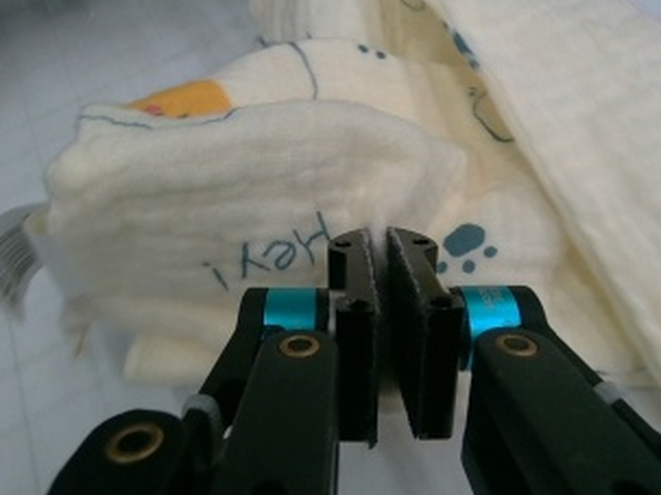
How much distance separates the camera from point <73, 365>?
Roughly 15.0 cm.
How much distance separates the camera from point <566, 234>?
Roughly 15.1 cm.
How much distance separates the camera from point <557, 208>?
Roughly 15.6 cm.
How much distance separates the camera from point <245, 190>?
Roughly 12.4 cm.
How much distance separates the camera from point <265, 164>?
Roughly 12.4 cm.
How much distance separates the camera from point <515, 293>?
Roughly 8.6 cm.
